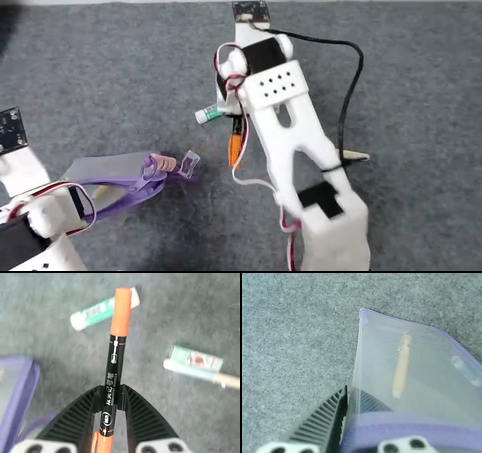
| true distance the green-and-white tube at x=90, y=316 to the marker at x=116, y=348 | 0.110 m |
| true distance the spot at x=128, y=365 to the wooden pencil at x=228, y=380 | 0.121 m |
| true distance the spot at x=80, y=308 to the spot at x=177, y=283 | 0.120 m |
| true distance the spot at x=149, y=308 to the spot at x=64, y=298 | 0.108 m |
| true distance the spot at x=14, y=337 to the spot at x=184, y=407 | 0.249 m |
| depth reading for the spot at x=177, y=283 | 0.195 m |
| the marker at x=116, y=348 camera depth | 0.121 m |
